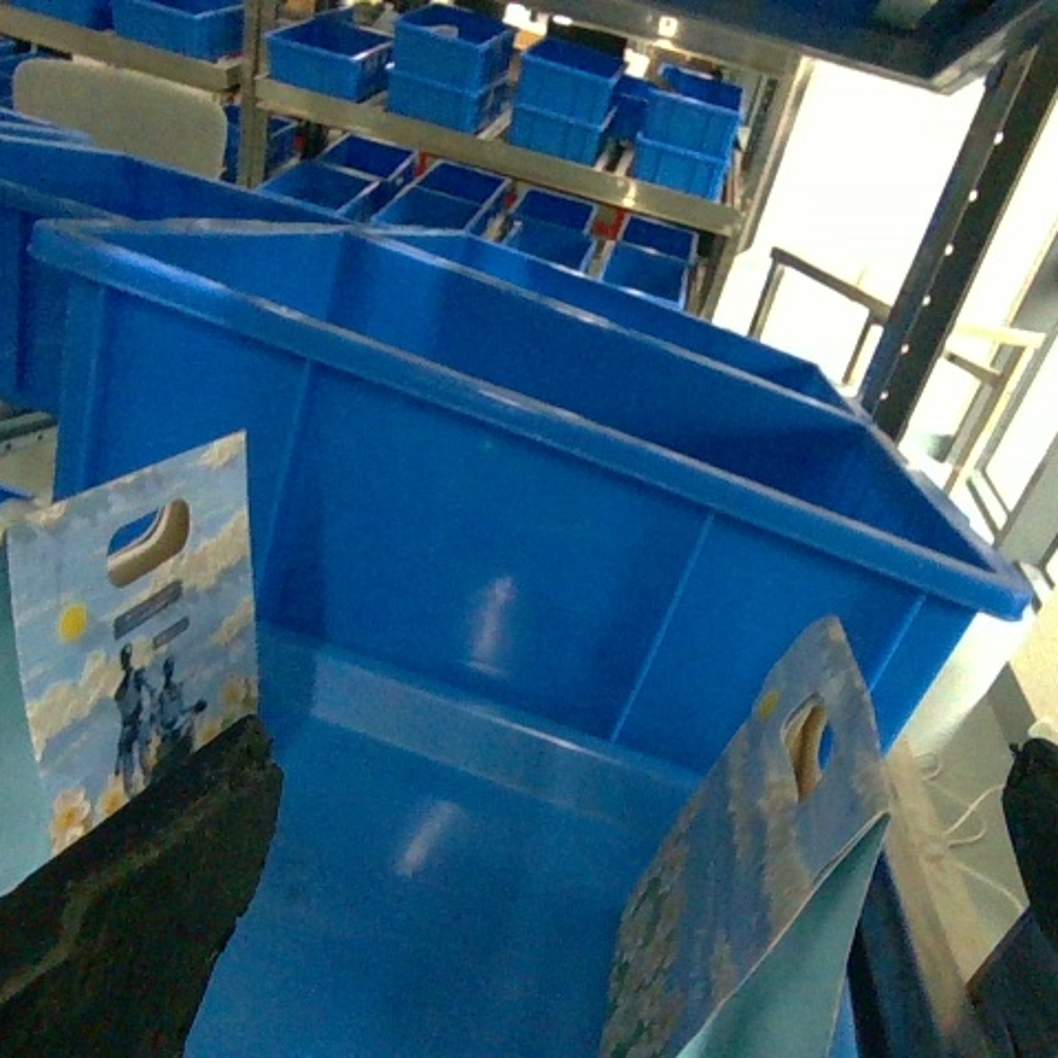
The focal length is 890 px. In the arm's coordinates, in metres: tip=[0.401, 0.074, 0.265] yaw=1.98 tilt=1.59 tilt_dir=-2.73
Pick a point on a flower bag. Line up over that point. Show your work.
Flower bag: pixel (759, 880)
Going straight down, the gripper lands: below the image
Offset right in the image ≈ 0.070 m
Offset up in the image ≈ 0.093 m
Image right, in the arm's axes = (cos(yaw), sin(yaw)) = (cos(1.98), sin(1.98)) = (-0.398, 0.917)
Image up, in the arm's axes = (-sin(yaw), cos(yaw)) = (-0.917, -0.398)
Move = offset right × image right + offset up × image up = 0.070 × (-0.398, 0.917) + 0.093 × (-0.917, -0.398) = (-0.113, 0.027) m
Target = tip + move = (0.401, 0.074) + (-0.113, 0.027) = (0.288, 0.101) m
Length of the move = √((-0.113)² + 0.027²) = 0.116 m
Already lined up (within 0.02 m)? 0.116 ≥ 0.02, so no
